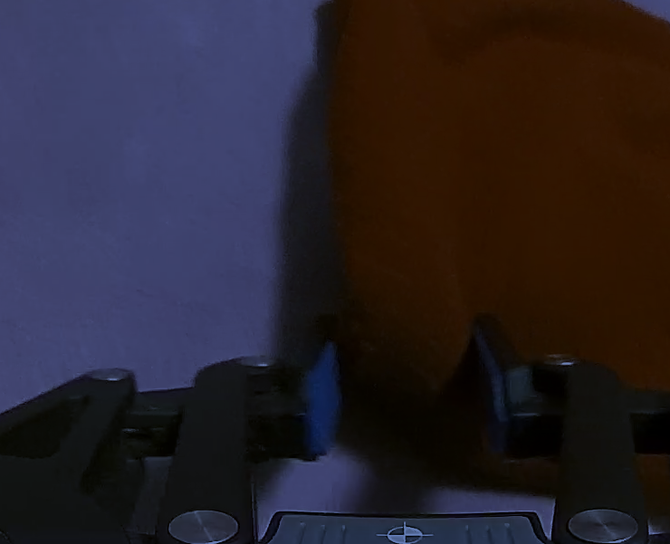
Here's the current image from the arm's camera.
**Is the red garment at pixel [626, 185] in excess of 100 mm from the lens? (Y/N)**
Y

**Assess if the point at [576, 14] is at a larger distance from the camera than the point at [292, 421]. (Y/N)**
Y

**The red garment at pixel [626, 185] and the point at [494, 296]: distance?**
About 68 mm apart.

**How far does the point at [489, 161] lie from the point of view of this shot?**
Its depth is about 192 mm.

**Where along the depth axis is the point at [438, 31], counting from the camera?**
The camera is 211 mm from the point at [438, 31].

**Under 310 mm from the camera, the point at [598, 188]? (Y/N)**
Y

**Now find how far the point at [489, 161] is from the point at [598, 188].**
Best guess: 37 mm.

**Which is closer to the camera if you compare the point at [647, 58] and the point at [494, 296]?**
Looks like the point at [494, 296].

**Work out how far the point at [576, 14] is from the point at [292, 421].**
I get 212 mm.

